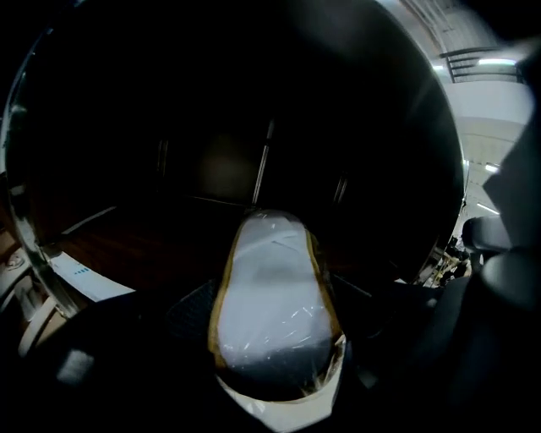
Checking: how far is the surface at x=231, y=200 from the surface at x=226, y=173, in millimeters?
93 mm
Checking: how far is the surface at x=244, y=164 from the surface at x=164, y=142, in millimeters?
299 mm
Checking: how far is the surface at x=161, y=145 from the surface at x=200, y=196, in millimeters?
235 mm
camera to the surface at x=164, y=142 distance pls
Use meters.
0.330 m
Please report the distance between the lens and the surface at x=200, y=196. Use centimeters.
41.5 cm
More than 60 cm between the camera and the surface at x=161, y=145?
no
